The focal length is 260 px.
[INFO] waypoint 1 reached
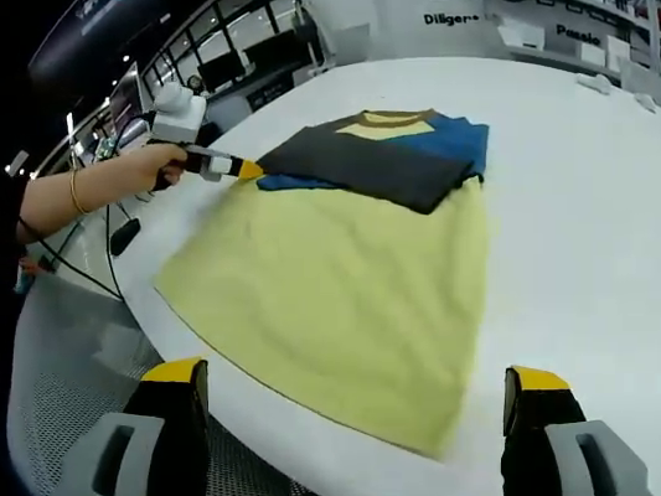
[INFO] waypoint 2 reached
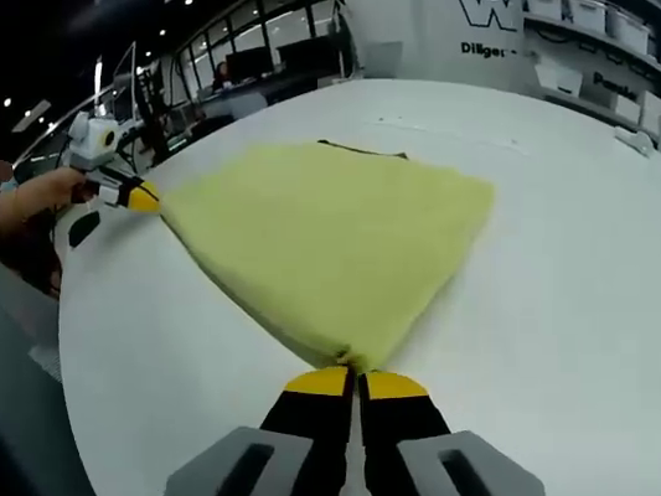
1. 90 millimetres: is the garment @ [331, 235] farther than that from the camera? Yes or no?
yes
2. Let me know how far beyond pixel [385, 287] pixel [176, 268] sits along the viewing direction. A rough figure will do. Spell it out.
sixty-three millimetres
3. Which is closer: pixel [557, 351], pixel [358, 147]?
pixel [557, 351]
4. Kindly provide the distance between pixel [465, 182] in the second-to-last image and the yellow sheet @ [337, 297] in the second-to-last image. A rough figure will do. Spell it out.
one hundred seventy-two millimetres
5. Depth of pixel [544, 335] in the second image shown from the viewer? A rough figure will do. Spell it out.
one hundred six millimetres
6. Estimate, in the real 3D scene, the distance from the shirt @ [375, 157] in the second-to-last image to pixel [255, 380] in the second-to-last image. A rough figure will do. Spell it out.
two hundred seventy-seven millimetres
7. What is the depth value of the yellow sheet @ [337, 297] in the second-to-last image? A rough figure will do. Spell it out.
one hundred ninety-nine millimetres
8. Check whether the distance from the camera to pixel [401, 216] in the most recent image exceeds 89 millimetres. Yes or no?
yes
